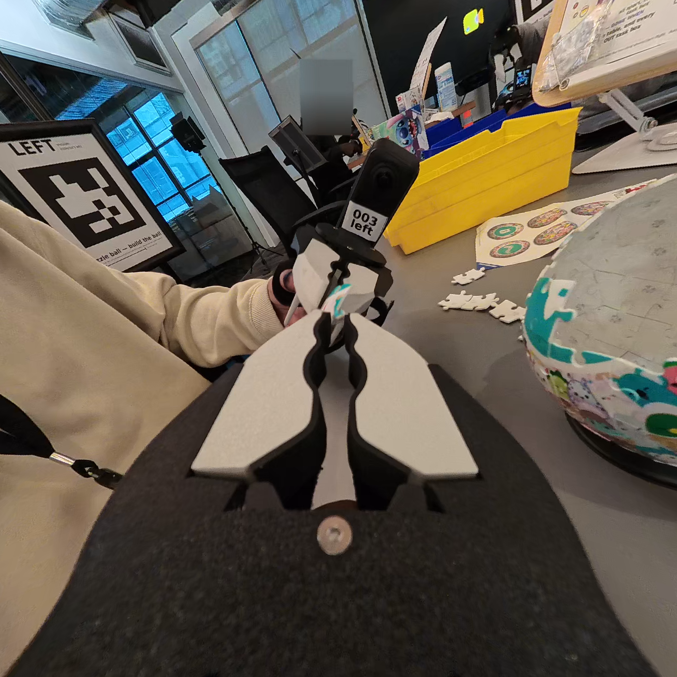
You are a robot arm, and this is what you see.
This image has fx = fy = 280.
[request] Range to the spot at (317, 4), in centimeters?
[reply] Approximately 360.2 cm
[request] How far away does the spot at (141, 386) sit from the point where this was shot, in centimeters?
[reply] Approximately 31.2 cm
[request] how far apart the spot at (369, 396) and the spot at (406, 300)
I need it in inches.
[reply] Approximately 12.6 in
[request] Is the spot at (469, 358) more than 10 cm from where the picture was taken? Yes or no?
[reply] Yes
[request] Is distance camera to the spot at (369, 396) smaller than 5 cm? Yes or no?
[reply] No
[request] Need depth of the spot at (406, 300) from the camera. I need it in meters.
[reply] Approximately 0.384 m
